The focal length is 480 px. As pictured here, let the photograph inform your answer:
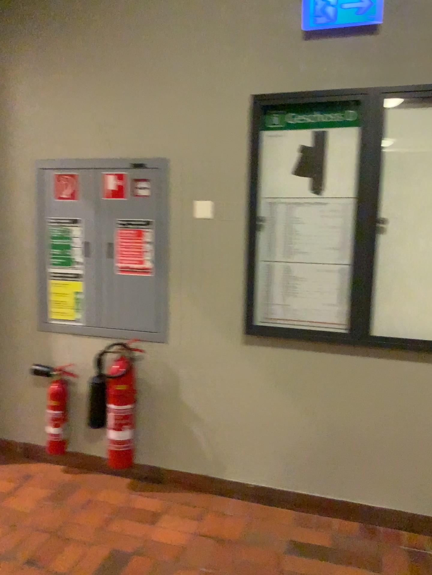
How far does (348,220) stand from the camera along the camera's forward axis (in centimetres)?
218

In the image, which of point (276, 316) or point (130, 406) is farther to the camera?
point (130, 406)

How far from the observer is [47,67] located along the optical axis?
8.43ft

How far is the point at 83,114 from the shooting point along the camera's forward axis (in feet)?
8.29

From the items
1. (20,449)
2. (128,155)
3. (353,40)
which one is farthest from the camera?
(20,449)

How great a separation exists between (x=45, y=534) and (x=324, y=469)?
1326 mm

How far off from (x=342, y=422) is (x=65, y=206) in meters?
1.83

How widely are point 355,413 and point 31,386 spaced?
182cm

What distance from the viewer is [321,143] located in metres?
2.17

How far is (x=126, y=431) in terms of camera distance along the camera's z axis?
260 cm

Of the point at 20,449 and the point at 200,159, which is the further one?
the point at 20,449

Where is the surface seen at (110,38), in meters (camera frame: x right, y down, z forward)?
(-0.54, -1.26, 2.47)

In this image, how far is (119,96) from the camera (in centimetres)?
246

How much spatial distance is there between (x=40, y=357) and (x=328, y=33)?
7.39 ft

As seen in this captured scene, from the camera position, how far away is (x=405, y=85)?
6.79 feet

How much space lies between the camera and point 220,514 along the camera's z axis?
91.6 inches

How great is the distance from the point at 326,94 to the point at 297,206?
508mm

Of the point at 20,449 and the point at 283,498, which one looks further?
the point at 20,449

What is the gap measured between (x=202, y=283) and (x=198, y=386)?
0.55 meters

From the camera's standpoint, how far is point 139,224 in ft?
8.19

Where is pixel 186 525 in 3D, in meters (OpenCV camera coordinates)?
(-0.13, 1.15, 2.24)

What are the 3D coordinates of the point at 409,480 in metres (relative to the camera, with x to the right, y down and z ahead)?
(0.91, 0.93, 2.24)

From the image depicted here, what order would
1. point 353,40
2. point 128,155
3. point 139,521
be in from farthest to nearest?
point 128,155 > point 139,521 > point 353,40
